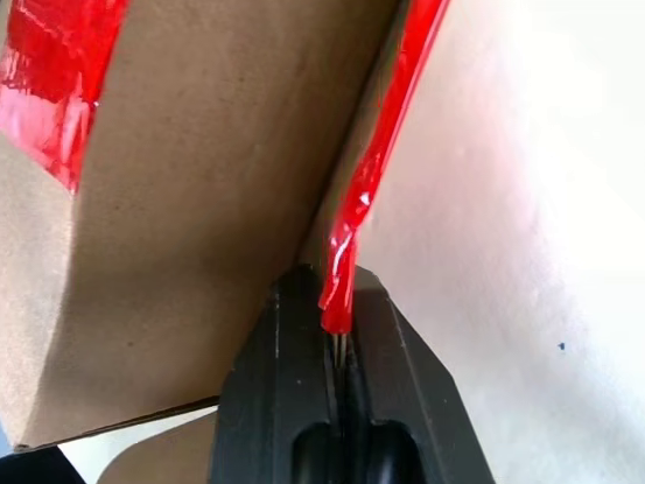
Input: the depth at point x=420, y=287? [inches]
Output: about 4.1 inches
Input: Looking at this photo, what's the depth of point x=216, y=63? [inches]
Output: about 2.6 inches
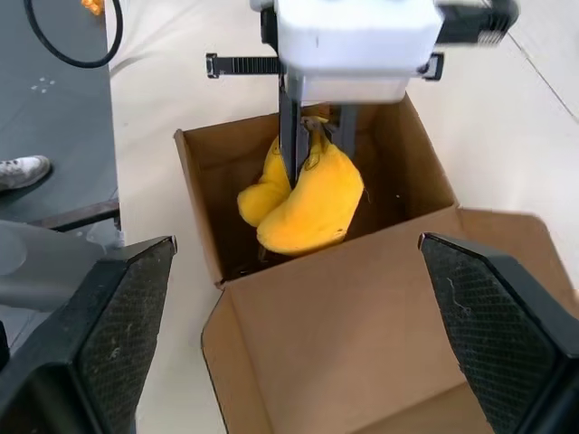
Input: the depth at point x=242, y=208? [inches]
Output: about 8.1 inches
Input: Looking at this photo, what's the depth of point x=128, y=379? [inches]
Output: about 2.7 inches
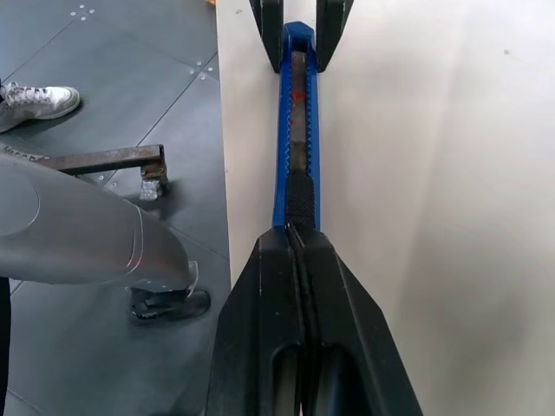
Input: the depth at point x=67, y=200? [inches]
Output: about 10.8 inches
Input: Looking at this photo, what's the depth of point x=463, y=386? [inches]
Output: about 3.9 inches
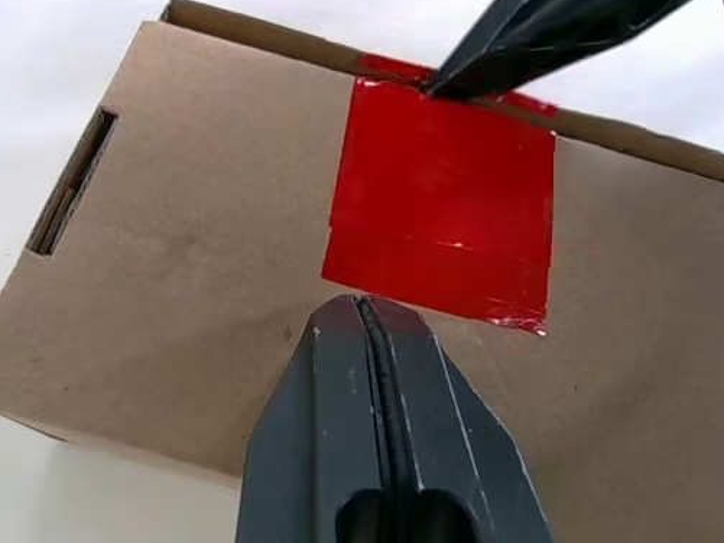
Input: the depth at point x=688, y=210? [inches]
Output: about 4.9 inches
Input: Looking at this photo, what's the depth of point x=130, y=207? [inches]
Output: about 4.0 inches
